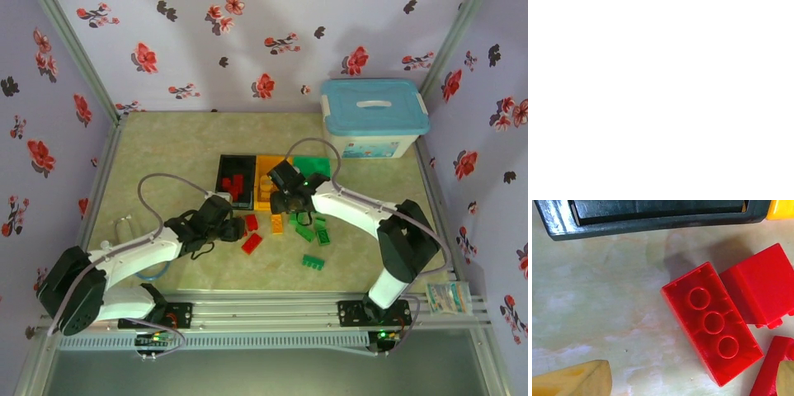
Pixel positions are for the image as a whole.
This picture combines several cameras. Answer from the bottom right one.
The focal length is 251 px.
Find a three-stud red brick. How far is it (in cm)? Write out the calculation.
Pixel: (712, 323)
Edge pixels: (684, 275), (742, 371)
Size in the image = √((742 - 684)² + (371 - 275)²) = 112 px
Real size ≈ 6.3 cm
Distance from the camera = focal length · real size / size in the image = 251 · 6.3 / 112 = 14.1 cm
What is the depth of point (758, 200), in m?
0.14
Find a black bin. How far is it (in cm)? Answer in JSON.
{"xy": [659, 200], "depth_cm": 12.9}
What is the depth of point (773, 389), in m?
0.15
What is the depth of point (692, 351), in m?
0.16
